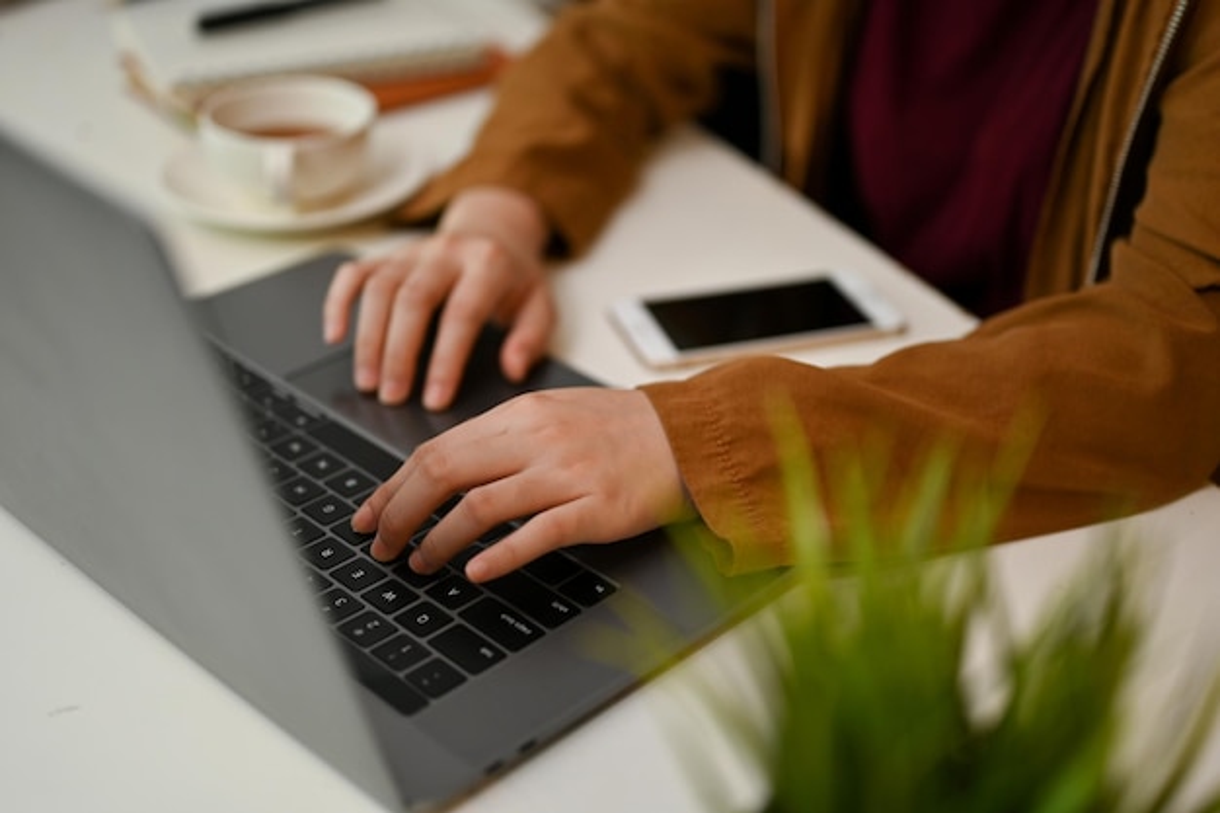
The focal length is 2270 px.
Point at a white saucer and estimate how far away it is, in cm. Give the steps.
Position in the image: (287, 221)
Edges: (174, 199), (418, 188)
Size in pixels = √((418 − 174)² + (199 − 188)²) = 244 px
True size ≈ 13.5 cm
Distance from the camera = focal length × true size / size in pixels = 2270 × 13.5 / 244 = 125.6 cm
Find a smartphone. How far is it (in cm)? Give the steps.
Position in the image: (755, 318)
Edges: (622, 330), (891, 307)
Size in pixels = √((891 − 622)² + (330 − 307)²) = 270 px
True size ≈ 13.5 cm
Distance from the camera = focal length × true size / size in pixels = 2270 × 13.5 / 270 = 113.5 cm
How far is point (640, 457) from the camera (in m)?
0.970
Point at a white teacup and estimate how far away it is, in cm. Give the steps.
Position in the image: (289, 137)
Edges: (199, 135), (369, 139)
Size in pixels = √((369 − 199)² + (139 − 135)²) = 170 px
True size ≈ 9.3 cm
Distance from the camera = focal length × true size / size in pixels = 2270 × 9.3 / 170 = 124.2 cm
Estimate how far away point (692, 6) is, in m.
1.352
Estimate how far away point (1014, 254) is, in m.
1.286
